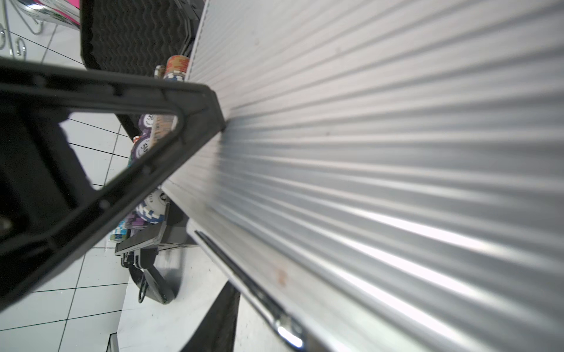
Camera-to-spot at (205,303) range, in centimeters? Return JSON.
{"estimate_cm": 18.4}
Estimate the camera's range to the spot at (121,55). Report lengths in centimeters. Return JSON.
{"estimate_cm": 36.4}
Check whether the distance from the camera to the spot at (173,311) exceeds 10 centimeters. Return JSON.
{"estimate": true}
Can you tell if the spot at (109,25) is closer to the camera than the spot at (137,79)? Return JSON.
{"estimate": false}
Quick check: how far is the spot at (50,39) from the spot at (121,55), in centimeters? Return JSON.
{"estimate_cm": 29.0}
